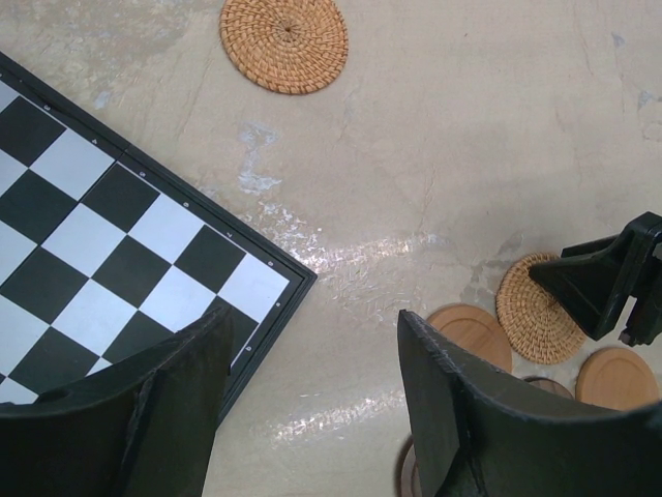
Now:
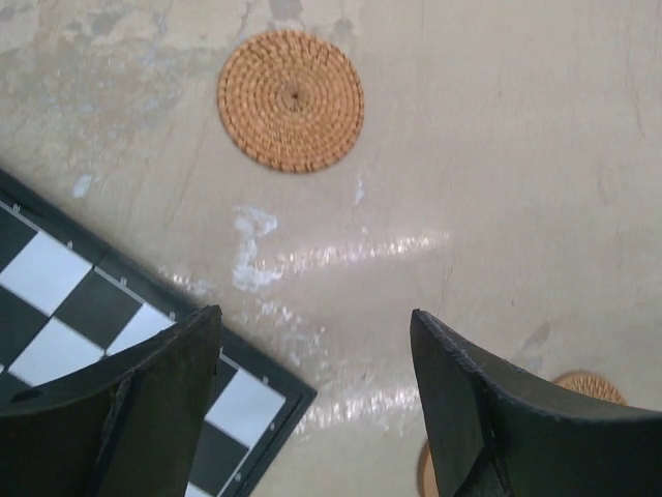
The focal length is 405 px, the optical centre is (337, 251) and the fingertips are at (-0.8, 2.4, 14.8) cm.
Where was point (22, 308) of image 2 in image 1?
[53, 193]
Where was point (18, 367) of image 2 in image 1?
[49, 243]
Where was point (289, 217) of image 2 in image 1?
[286, 133]
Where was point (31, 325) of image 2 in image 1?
[61, 208]
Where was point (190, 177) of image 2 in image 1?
[198, 95]
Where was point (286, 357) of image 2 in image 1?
[287, 252]
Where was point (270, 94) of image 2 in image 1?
[266, 27]
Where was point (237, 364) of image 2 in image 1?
[245, 250]
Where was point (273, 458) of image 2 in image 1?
[280, 332]
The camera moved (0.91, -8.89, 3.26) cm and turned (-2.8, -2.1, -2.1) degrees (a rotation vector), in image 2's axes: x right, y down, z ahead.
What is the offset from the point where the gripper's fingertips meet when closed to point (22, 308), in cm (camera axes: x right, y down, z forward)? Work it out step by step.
In image 1: (53, 193)
Lens distortion: small
Without the rotation = (53, 193) rotated by (2.8, 2.1, 2.1) degrees = (75, 164)
Shift in y = 164 - 308 = -144 px
Pixels from centre = 164 - 251 = -87 px
Depth = (focal length × move down - pixels from centre × move ahead) / shift = (405 × (-8.89) - (-87) × 3.26) / (-144) = (-3600.45 - (-283.62)) / (-144) = -3316.83 / (-144) = 23.0 cm
Right of the camera ≈ -18.2 cm
Down from the camera ≈ 3.3 cm
Offset = (right, down, depth) - fingertips = (-18.2, 3.3, 23.0) - (-0.8, 2.4, 14.8) = (-17.4, 0.9, 8.2) cm
Is that point where the fingertips would close? no
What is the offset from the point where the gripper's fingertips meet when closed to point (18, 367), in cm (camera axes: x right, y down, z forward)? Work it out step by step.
In image 1: (49, 243)
Lens distortion: small
Without the rotation = (49, 243) rotated by (2.8, 2.1, 2.1) degrees = (71, 214)
Shift in y = 214 - 367 = -153 px
Pixels from centre = 214 - 251 = -37 px
Depth = (focal length × move down - pixels from centre × move ahead) / shift = (405 × (-8.89) - (-37) × 3.26) / (-153) = (-3600.45 - (-120.62)) / (-153) = -3479.83 / (-153) = 22.7 cm
Right of the camera ≈ -18.2 cm
Down from the camera ≈ 6.6 cm
Offset = (right, down, depth) - fingertips = (-18.2, 6.6, 22.7) - (-0.8, 2.4, 14.8) = (-17.4, 4.2, 7.9) cm
Is that point where the fingertips would close? no
